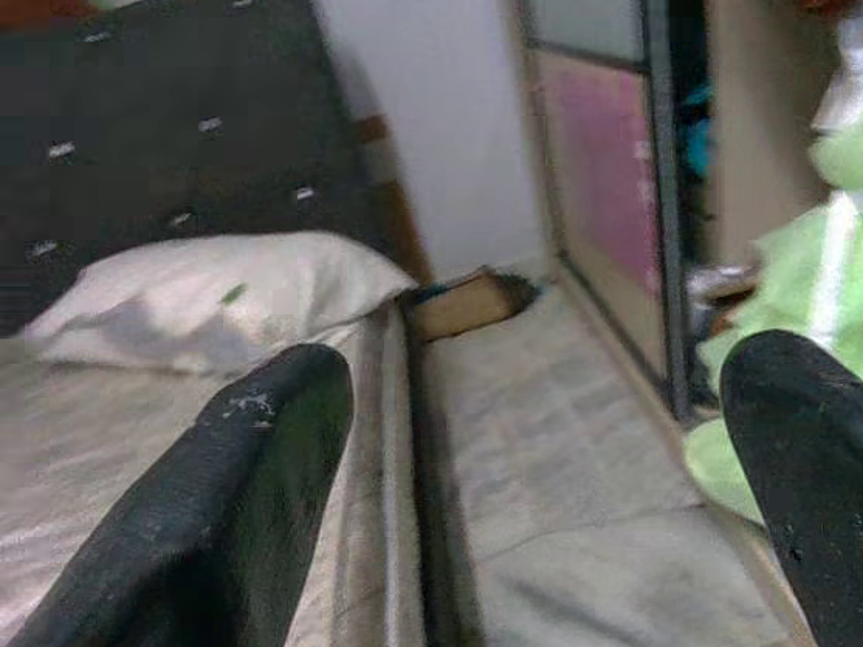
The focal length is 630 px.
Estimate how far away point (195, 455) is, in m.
0.07
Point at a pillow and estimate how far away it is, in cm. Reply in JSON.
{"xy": [200, 301], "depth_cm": 94.3}
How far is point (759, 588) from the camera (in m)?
0.90
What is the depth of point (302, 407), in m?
0.08
